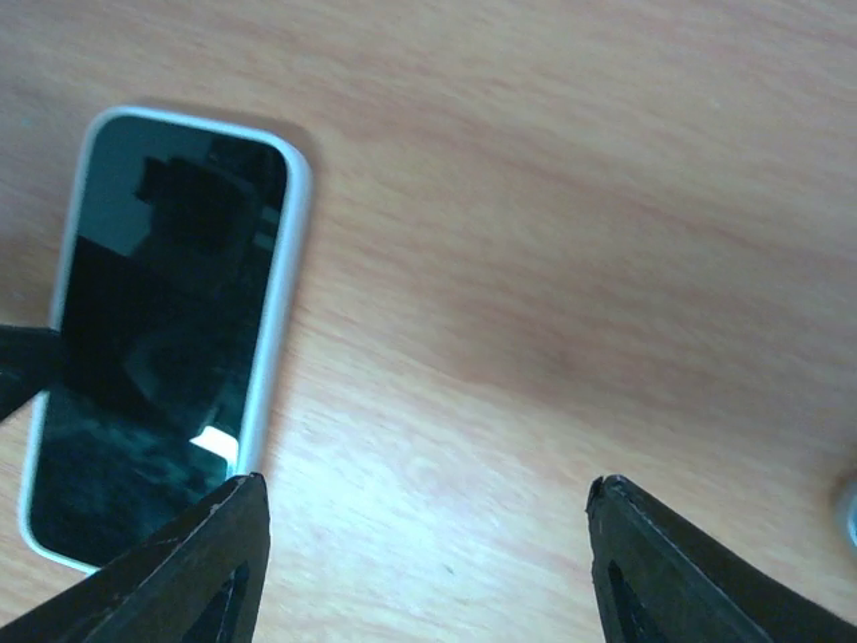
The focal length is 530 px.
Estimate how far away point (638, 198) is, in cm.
15.5
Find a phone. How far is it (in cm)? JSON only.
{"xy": [189, 213], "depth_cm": 16.3}
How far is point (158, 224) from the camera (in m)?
0.165
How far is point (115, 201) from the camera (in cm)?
16.6
